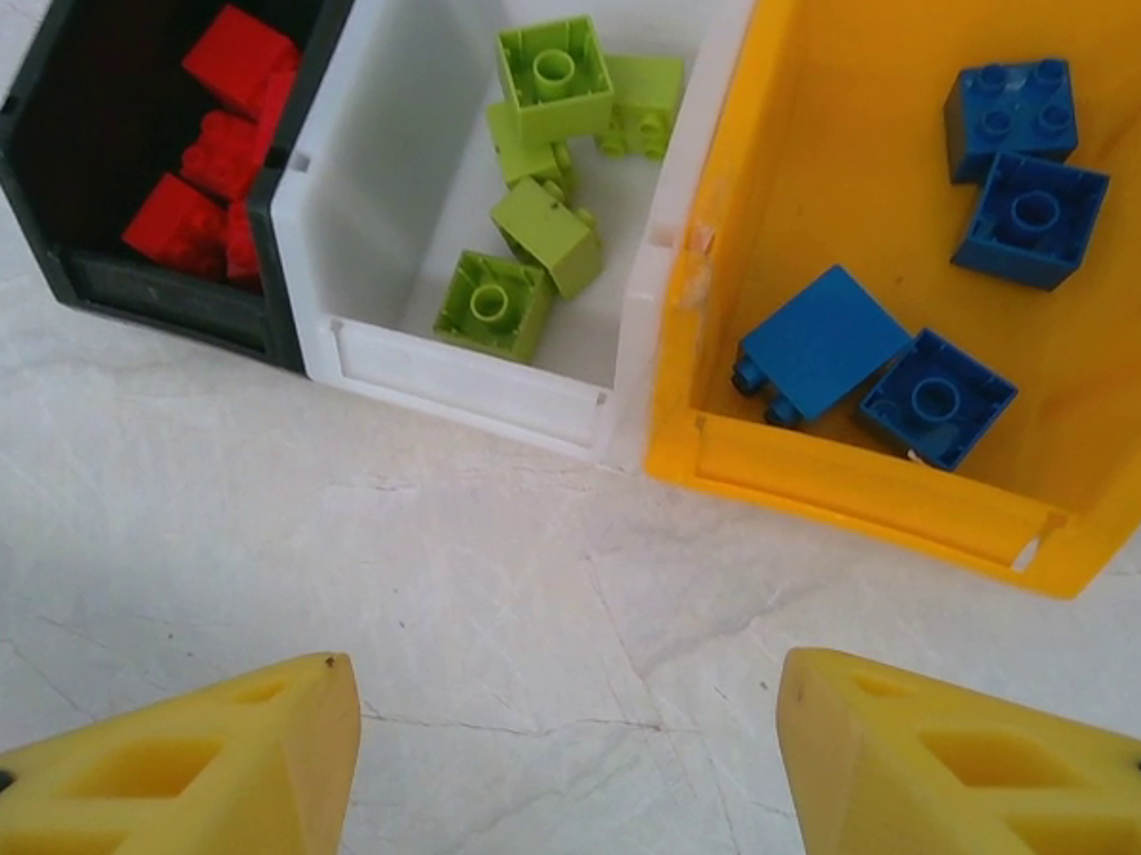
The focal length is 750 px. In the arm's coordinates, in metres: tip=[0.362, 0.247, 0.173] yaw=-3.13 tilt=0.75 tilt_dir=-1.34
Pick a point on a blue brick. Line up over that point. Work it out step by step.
Blue brick: at (939, 399)
Going straight down, the gripper lands at: (661, 643)
Gap right in the picture: about 0.088 m
Gap up in the picture: about 0.069 m
Picture right, in the arm's axes = (cos(yaw), sin(yaw)) = (cos(-3.13), sin(-3.13)) = (-1.000, -0.012)
Picture up, in the arm's axes = (-sin(yaw), cos(yaw)) = (0.012, -1.000)
Move = gap right * picture right + gap up * picture up = 0.088 * (-1.000, -0.012) + 0.069 * (0.012, -1.000) = (-0.087, -0.070) m
Target = tip + move = (0.362, 0.247) + (-0.087, -0.070) = (0.275, 0.177) m
Length of the move = sqrt((-0.087)^2 + (-0.070)^2) = 0.112 m
Lined up before the move (within 0.02 m)? 0.112 >= 0.02, so no
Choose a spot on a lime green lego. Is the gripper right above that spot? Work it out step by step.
Lime green lego: at (493, 313)
Going straight down, the gripper lands at: (661, 643)
Gap right in the picture: about -0.052 m
Gap up in the picture: about 0.113 m
Picture right, in the arm's axes = (cos(yaw), sin(yaw)) = (cos(-3.13), sin(-3.13)) = (-1.000, -0.012)
Picture up, in the arm's axes = (-sin(yaw), cos(yaw)) = (0.012, -1.000)
Move = gap right * picture right + gap up * picture up = -0.052 * (-1.000, -0.012) + 0.113 * (0.012, -1.000) = (0.053, -0.112) m
Target = tip + move = (0.362, 0.247) + (0.053, -0.112) = (0.415, 0.135) m
Length of the move = sqrt(0.053^2 + (-0.112)^2) = 0.124 m
Lined up (within 0.02 m)? 0.124 >= 0.02, so no
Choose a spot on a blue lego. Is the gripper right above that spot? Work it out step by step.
Blue lego: at (1014, 109)
Going straight down, the gripper lands at: (661, 643)
Gap right in the picture: about 0.122 m
Gap up in the picture: about 0.162 m
Picture right, in the arm's axes = (cos(yaw), sin(yaw)) = (cos(-3.13), sin(-3.13)) = (-1.000, -0.012)
Picture up, in the arm's axes = (-sin(yaw), cos(yaw)) = (0.012, -1.000)
Move = gap right * picture right + gap up * picture up = 0.122 * (-1.000, -0.012) + 0.162 * (0.012, -1.000) = (-0.120, -0.163) m
Target = tip + move = (0.362, 0.247) + (-0.120, -0.163) = (0.242, 0.084) m
Length of the move = sqrt((-0.120)^2 + (-0.163)^2) = 0.202 m
Lined up (within 0.02 m)? 0.202 >= 0.02, so no
